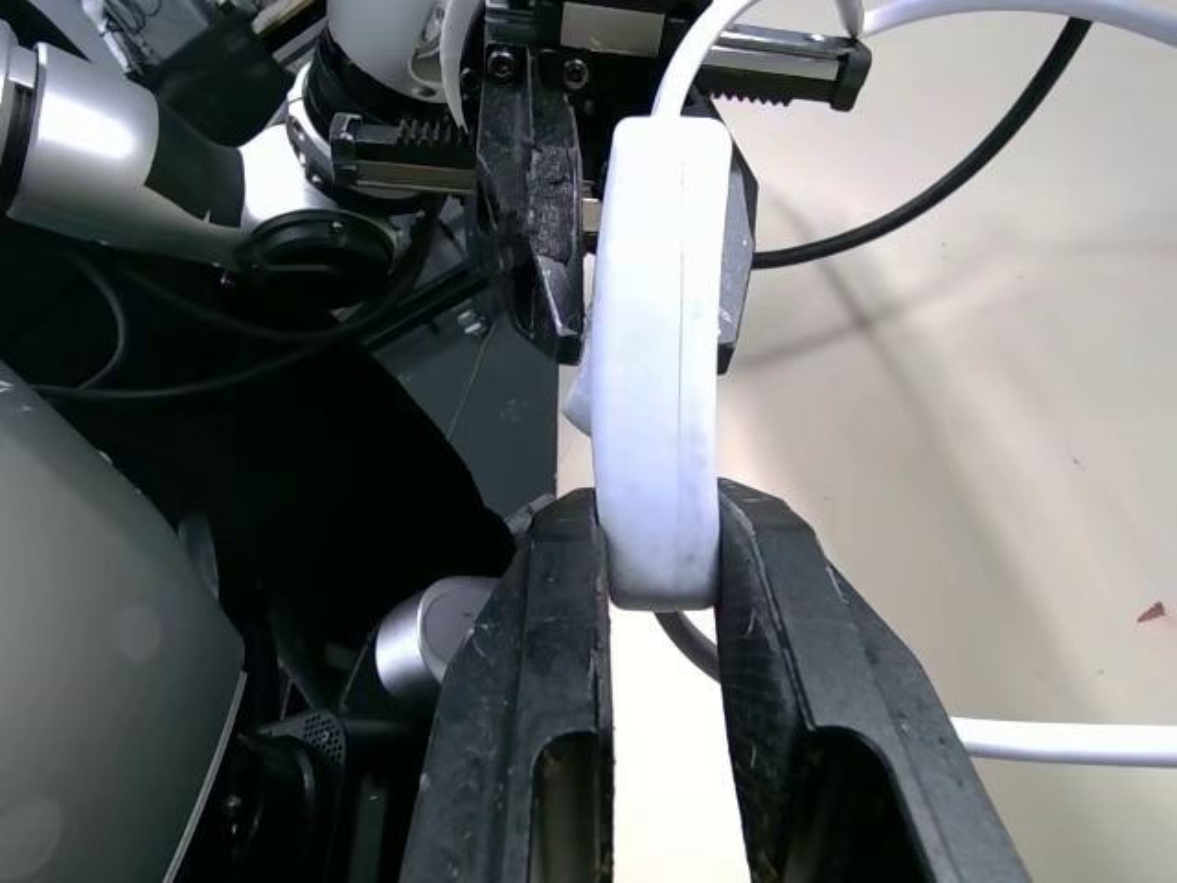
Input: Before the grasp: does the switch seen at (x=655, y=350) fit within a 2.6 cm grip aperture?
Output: Yep.
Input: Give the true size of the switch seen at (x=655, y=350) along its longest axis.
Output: 6.2 cm.
